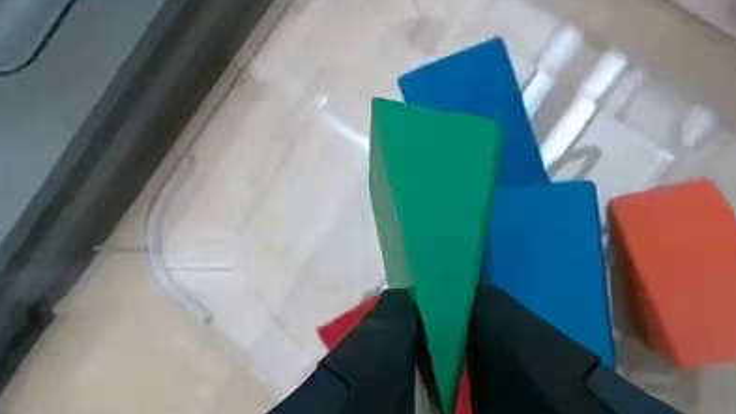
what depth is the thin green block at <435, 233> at 0.100 m
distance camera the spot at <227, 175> 0.209 m
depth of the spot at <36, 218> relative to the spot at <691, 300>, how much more 0.063 m
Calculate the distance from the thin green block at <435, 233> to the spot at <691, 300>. 0.078 m
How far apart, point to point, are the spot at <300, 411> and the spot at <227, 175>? 0.154 m
